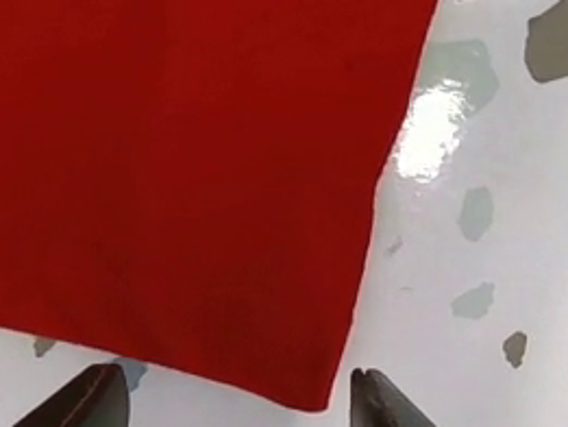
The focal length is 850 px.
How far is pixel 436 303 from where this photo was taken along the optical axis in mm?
179

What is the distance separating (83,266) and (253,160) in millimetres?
42

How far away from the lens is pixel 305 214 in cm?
17.1

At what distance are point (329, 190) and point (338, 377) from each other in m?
0.04

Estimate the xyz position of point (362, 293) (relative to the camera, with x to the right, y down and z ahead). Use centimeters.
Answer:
(1.6, 1.7, 17.8)

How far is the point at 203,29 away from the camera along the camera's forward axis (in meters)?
0.16

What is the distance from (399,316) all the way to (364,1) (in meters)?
0.07

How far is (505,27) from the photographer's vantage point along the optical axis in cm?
15.6

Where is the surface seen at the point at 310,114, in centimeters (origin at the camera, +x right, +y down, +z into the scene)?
(0.5, -1.9, 16.3)

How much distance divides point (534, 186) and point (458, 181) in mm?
15

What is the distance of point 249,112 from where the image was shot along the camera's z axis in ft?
0.53

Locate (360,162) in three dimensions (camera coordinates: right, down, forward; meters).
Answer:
(0.015, -0.010, 0.167)

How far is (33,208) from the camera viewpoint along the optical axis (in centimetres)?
17.0

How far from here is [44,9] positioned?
0.15 meters

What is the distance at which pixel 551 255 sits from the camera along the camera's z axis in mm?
175

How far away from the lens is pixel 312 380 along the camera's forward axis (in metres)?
0.19

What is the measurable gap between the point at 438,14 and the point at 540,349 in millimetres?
77
